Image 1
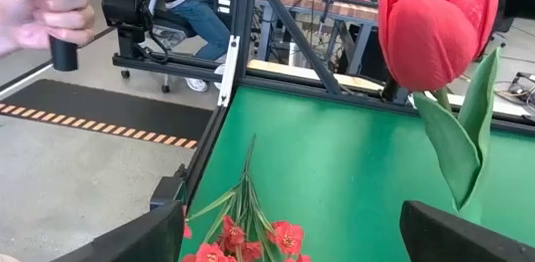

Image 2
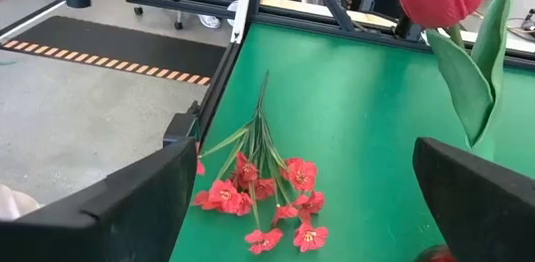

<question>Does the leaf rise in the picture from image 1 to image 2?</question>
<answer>Yes.</answer>
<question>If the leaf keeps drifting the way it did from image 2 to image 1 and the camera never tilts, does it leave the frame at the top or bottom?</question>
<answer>Bottom.</answer>
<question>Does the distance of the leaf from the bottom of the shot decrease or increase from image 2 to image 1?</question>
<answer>Decrease.</answer>
